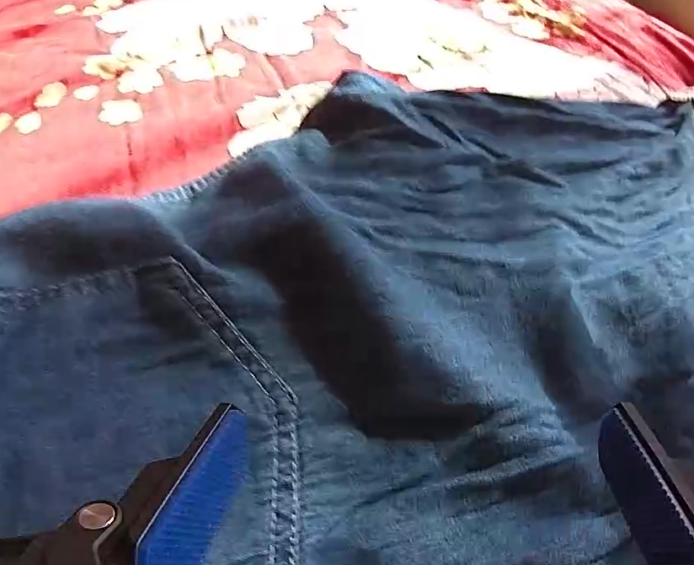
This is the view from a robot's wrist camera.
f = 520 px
the spot at (x=635, y=418) range from camera = 3.7 inches
camera-to-spot at (x=478, y=166) distance = 7.9 inches
the spot at (x=195, y=166) depth (from camera) = 8.6 inches
the spot at (x=360, y=121) z distance from camera = 7.7 inches
lens-to-spot at (x=563, y=378) distance = 6.1 inches
distance from camera to the spot at (x=472, y=535) = 4.8 inches
the spot at (x=224, y=311) depth value = 5.9 inches
